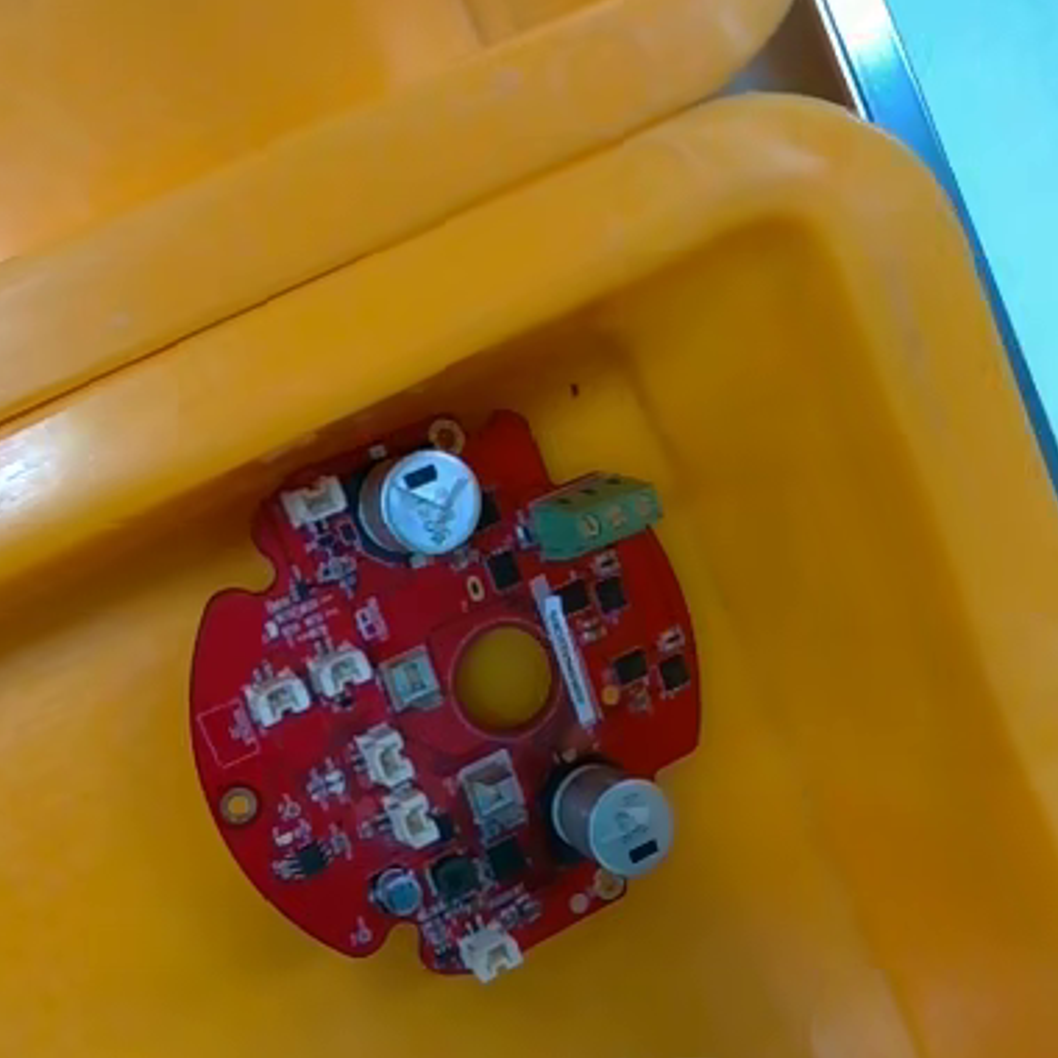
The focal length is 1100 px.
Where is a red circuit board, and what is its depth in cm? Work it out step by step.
Location: (318, 839)
Edge pixels: (205, 793), (683, 601)
Size in the image = sqrt((683 - 205)**2 + (793 - 601)**2) = 515 px
Real size ~ 9.2 cm
Distance from the camera = focal length * real size / size in the image = 1100 * 9.2 / 515 = 19.7 cm
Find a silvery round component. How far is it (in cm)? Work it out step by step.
Location: (430, 505)
Edge pixels: (360, 502), (480, 502)
Size in the image = 480 - 360 = 120 px
Real size ~ 1.8 cm
Distance from the camera = focal length * real size / size in the image = 1100 * 1.8 / 120 = 16.5 cm
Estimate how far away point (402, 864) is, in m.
0.185
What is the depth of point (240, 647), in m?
0.175
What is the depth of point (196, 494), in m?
0.134
